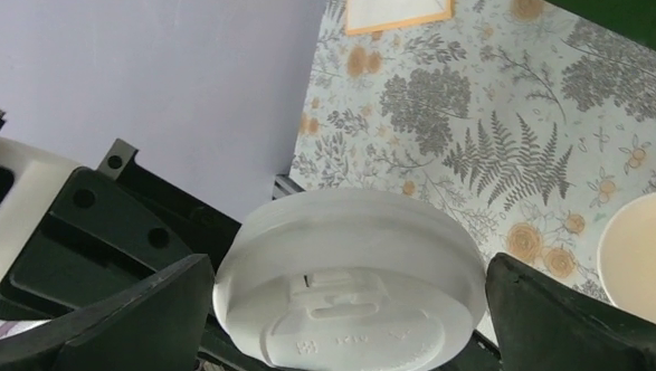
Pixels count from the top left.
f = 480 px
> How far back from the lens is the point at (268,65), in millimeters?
798 millimeters.
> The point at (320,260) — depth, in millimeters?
Looks like 128 millimeters.
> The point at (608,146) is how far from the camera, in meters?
The camera is 0.403 meters from the point at (608,146).
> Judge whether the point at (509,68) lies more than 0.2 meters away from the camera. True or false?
true
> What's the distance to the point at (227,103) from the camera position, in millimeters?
Maybe 788 millimeters.
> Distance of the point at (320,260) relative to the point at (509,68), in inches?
Close to 16.9 inches.
